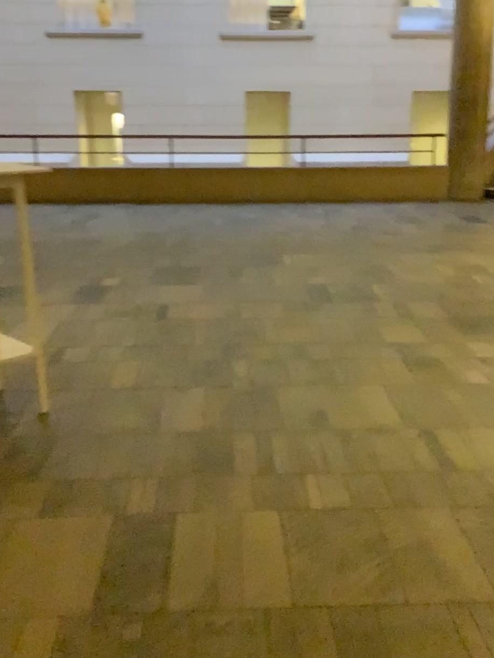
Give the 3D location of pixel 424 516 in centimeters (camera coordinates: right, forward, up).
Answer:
(65, 318, -69)

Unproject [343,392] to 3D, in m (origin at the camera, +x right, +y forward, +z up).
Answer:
(0.50, 4.42, -0.32)

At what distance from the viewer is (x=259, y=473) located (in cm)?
355

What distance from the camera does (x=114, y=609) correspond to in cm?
265

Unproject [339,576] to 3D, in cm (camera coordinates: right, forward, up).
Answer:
(30, 281, -80)

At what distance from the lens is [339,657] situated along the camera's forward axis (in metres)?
2.42

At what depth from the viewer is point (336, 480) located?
137 inches

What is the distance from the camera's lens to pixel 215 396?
435 centimetres

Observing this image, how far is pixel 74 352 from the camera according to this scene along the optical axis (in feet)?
16.5

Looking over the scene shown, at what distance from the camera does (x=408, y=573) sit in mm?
2825

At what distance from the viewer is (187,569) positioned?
2.87 metres

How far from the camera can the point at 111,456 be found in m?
3.69
